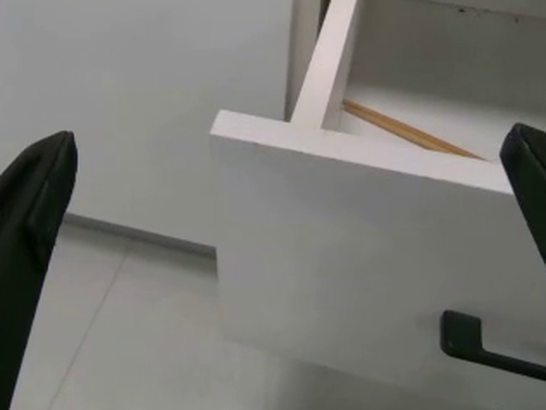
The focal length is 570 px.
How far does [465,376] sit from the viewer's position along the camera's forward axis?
0.38 meters

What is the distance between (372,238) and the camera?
29.7cm

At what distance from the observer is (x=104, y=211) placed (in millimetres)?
712

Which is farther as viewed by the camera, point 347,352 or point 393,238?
point 347,352

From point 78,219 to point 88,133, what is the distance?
0.26m

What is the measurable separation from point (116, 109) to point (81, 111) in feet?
0.14

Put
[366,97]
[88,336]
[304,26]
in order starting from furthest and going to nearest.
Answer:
[88,336]
[366,97]
[304,26]

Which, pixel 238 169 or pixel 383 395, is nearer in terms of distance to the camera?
pixel 238 169

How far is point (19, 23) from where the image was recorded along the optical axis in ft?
1.71

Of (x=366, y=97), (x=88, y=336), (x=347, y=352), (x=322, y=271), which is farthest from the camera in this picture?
(x=88, y=336)

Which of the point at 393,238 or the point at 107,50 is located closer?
the point at 393,238

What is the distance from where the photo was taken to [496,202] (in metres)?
0.26

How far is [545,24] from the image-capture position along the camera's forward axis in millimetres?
628

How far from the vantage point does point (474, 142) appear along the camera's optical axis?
0.52 metres

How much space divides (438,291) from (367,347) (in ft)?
0.28

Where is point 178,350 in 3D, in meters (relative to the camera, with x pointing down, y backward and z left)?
(0.191, -0.743, 0.126)

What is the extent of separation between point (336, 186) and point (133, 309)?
56.9 cm

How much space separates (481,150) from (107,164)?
400 mm

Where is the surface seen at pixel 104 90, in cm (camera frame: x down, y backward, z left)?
(-11.6, -55.8, 17.2)

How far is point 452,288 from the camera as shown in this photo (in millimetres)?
314

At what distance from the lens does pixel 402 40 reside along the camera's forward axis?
59.9cm

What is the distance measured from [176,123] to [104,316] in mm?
335

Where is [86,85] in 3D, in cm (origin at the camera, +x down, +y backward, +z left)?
(-12.2, -56.0, 19.0)
